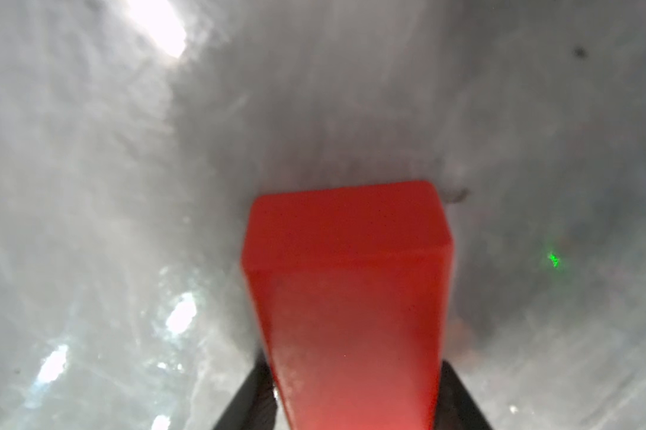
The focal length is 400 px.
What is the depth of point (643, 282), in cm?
8.3
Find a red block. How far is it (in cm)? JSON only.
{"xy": [347, 254], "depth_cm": 5.9}
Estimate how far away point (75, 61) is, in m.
0.051
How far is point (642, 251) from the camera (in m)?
0.078
